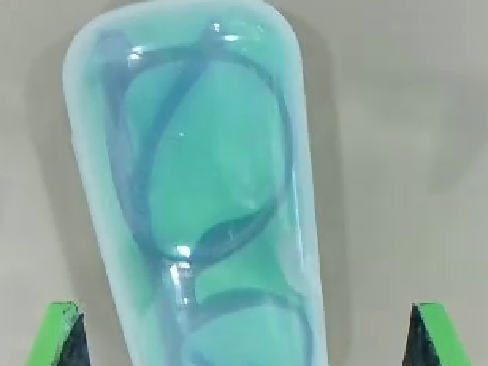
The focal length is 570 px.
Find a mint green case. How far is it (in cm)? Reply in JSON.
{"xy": [181, 86], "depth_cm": 14.7}
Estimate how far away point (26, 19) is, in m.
0.150
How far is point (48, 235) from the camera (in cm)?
17.4
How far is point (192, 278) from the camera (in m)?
0.163
